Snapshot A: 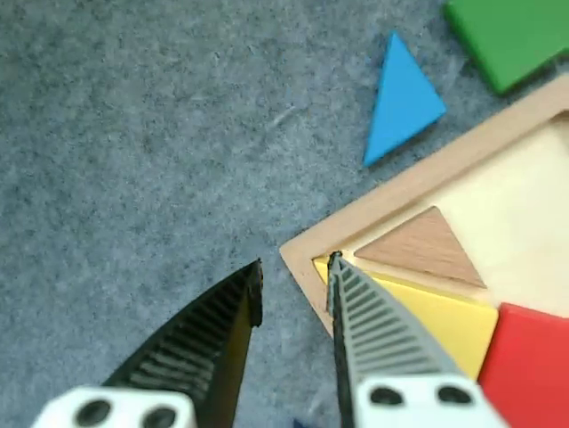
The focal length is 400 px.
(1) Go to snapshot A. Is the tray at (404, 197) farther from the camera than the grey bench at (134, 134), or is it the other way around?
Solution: the grey bench
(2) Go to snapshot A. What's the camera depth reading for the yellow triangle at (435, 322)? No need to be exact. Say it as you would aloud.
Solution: fifteen centimetres
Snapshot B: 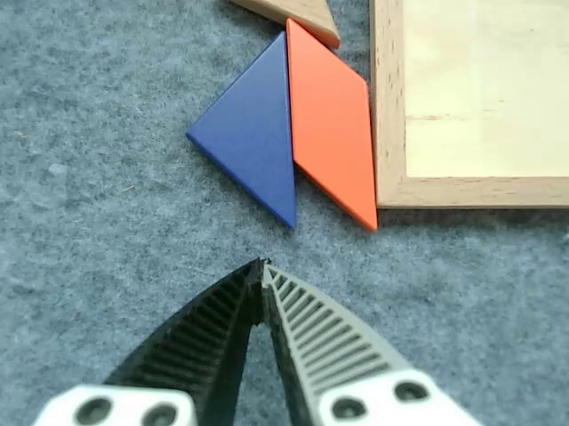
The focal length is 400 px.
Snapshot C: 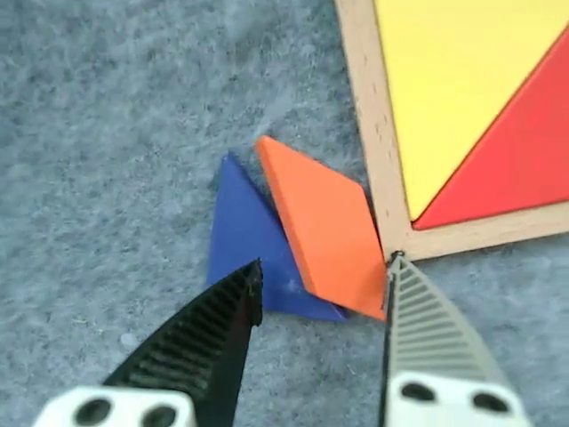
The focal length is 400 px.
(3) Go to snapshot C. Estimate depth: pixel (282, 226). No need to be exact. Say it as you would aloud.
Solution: thirteen centimetres
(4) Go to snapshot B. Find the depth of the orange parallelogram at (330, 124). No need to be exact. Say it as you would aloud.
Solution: thirteen centimetres
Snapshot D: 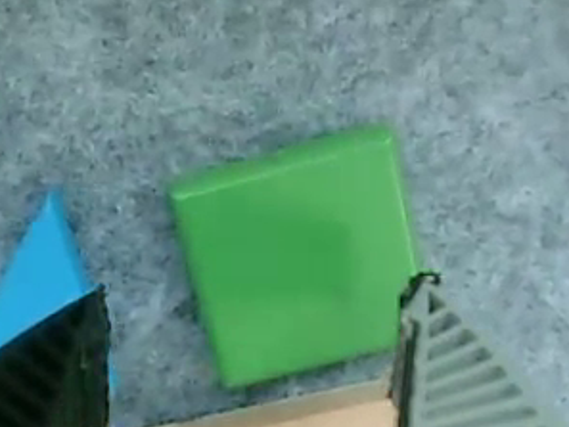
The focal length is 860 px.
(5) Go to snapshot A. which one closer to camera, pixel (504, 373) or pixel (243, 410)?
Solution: pixel (504, 373)
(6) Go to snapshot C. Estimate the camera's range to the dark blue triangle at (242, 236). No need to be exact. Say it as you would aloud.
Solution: thirteen centimetres
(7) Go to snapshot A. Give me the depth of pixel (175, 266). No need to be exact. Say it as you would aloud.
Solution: seventeen centimetres
